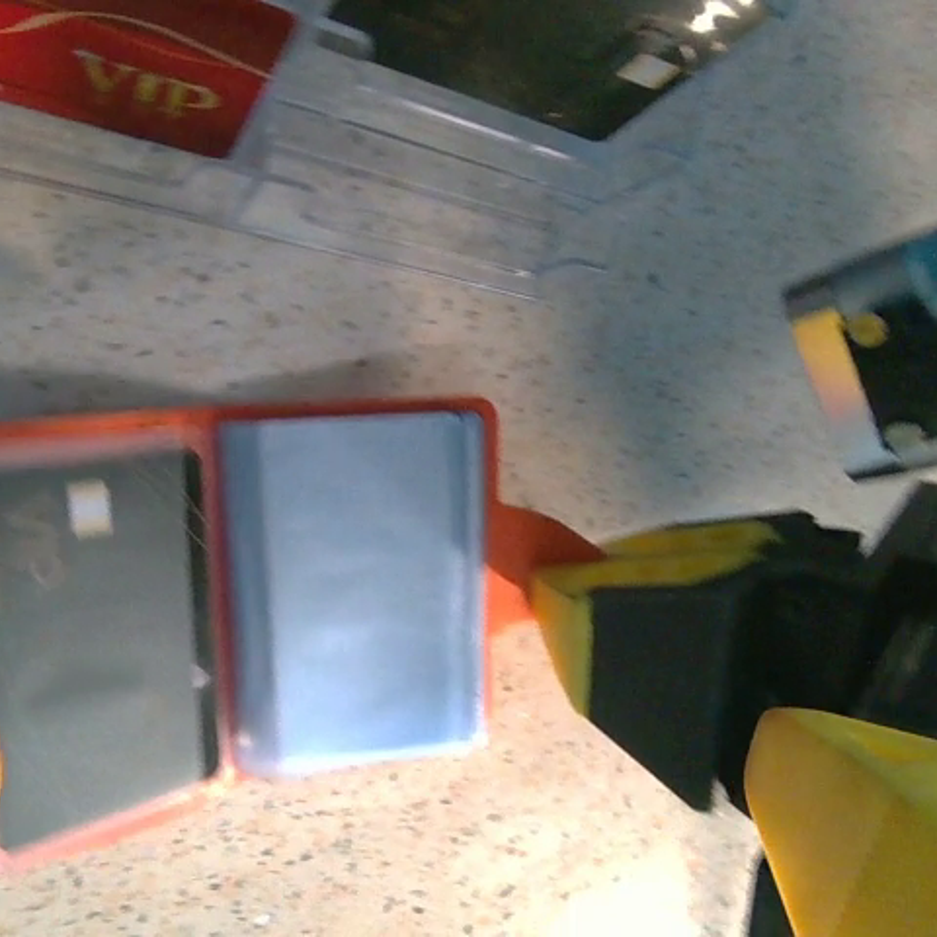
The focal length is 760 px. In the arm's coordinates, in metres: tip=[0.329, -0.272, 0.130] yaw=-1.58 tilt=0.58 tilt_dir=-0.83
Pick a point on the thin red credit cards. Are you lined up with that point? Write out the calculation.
Thin red credit cards: pixel (67, 49)
Spot straight below the gripper: (188, 571)
Offset right in the image ≈ -0.026 m
Offset up in the image ≈ 0.113 m
Image right, in the arm's axes = (cos(yaw), sin(yaw)) = (cos(-1.58), sin(-1.58)) = (-0.009, -1.000)
Image up, in the arm's axes = (-sin(yaw), cos(yaw)) = (1.000, -0.009)
Move = offset right × image right + offset up × image up = -0.026 × (-0.009, -1.000) + 0.113 × (1.000, -0.009) = (0.113, 0.025) m
Goal = tip + move = (0.329, -0.272) + (0.113, 0.025) = (0.442, -0.247) m
Length of the move = √(0.113² + 0.025²) = 0.116 m
Lined up (within 0.02 m)? 0.116 ≥ 0.02, so no
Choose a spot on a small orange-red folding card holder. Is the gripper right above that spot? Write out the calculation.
Small orange-red folding card holder: pixel (203, 606)
Spot straight below the gripper: (188, 571)
Offset right in the image ≈ 0.004 m
Offset up in the image ≈ -0.010 m
Image right, in the arm's axes = (cos(yaw), sin(yaw)) = (cos(-1.58), sin(-1.58)) = (-0.009, -1.000)
Image up, in the arm's axes = (-sin(yaw), cos(yaw)) = (1.000, -0.009)
Move = offset right × image right + offset up × image up = 0.004 × (-0.009, -1.000) + (-0.010) × (1.000, -0.009) = (-0.010, -0.004) m
Goal = tip + move = (0.329, -0.272) + (-0.010, -0.004) = (0.319, -0.276) m
Length of the move = √((-0.010)² + (-0.004)²) = 0.011 m
Lined up (within 0.02 m)? 0.011 < 0.02, so yes
